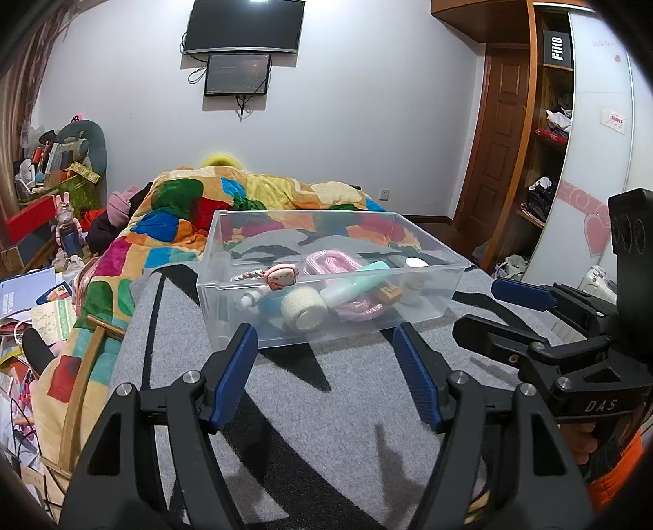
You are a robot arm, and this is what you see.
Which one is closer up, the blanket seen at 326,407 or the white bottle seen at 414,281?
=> The blanket is nearer the lens.
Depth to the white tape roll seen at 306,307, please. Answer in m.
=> 0.193 m, roughly.
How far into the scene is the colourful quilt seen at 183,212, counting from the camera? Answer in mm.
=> The depth is 609 mm.
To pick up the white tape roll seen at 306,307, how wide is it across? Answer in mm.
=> Maybe 36 mm.
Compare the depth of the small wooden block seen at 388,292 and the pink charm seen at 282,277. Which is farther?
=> the small wooden block
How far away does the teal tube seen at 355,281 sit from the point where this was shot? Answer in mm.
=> It's 194 mm away.
